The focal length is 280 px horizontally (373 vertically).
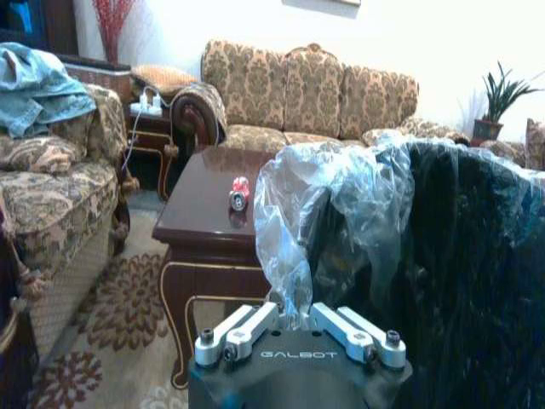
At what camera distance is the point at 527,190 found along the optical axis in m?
0.211

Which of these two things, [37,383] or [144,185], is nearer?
[37,383]

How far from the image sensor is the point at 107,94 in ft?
4.559

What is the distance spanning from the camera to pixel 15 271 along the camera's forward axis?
784 mm

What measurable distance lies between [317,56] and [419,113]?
1324 mm

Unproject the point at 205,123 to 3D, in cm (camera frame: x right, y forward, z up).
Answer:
(-49.2, 193.4, 43.7)

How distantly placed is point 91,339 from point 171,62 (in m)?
2.078

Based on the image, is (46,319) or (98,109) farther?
(98,109)

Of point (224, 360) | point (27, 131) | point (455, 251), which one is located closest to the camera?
point (224, 360)

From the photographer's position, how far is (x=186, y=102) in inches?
74.08

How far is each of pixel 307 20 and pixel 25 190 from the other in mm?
2450

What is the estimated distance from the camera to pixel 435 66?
9.564 feet

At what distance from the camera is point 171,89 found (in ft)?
7.062

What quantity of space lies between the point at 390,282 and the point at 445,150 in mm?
96

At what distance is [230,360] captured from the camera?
11.6cm

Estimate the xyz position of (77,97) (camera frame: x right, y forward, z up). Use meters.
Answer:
(-0.909, 1.261, 0.374)

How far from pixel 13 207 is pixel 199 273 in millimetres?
618

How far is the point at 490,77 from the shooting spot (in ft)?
9.216

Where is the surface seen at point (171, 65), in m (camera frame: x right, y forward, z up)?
(-0.994, 2.625, 1.007)

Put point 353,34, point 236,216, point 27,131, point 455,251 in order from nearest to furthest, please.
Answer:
point 455,251 → point 236,216 → point 27,131 → point 353,34

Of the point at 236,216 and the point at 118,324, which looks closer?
the point at 236,216

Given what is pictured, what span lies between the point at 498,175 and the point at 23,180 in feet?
4.529

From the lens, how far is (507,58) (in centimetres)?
295.8
